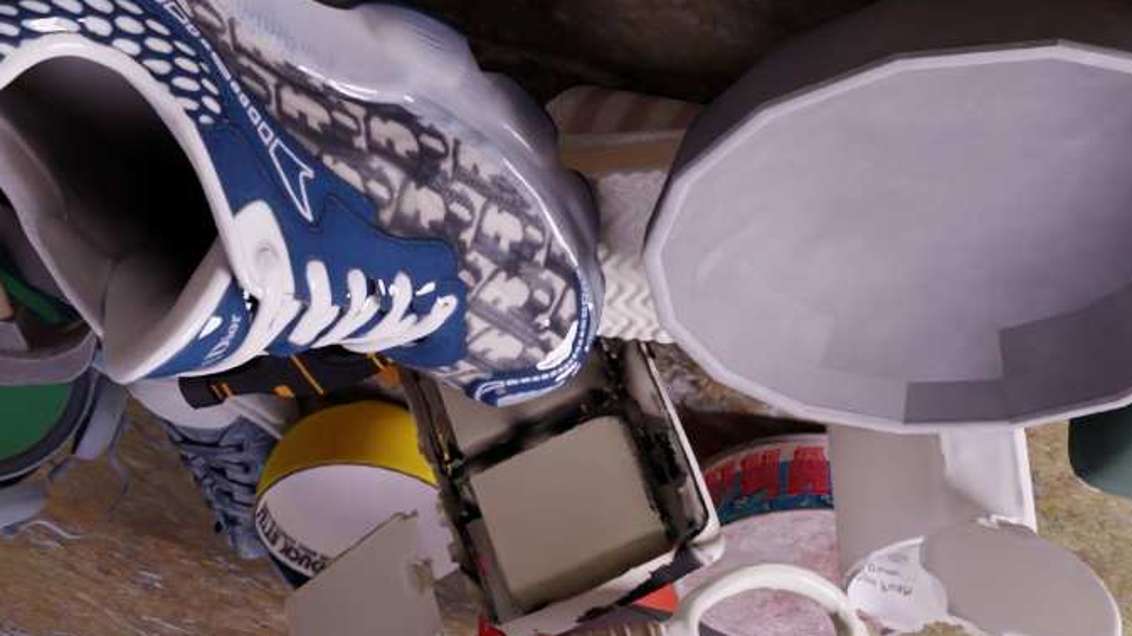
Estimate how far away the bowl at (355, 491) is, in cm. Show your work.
Endpoints: (255, 491), (437, 491)
Real span: about 9.7 cm
Span in the image = 437 - 255 = 182 px
Focal length: about 1540 px
Distance = focal length * real span / span in the image = 1540 * 9.7 / 182 = 82.1 cm
